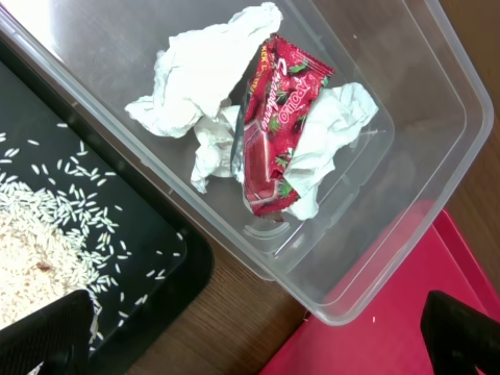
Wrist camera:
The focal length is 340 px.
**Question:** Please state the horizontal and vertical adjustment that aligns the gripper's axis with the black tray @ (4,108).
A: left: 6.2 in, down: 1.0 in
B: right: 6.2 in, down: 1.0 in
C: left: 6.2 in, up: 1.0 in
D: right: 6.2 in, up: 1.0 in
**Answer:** C

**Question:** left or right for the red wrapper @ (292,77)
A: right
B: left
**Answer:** A

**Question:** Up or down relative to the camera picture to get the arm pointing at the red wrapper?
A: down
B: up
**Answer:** B

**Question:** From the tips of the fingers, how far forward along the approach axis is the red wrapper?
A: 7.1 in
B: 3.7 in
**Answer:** A

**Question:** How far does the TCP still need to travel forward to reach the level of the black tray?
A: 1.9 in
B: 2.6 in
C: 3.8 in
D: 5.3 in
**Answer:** D

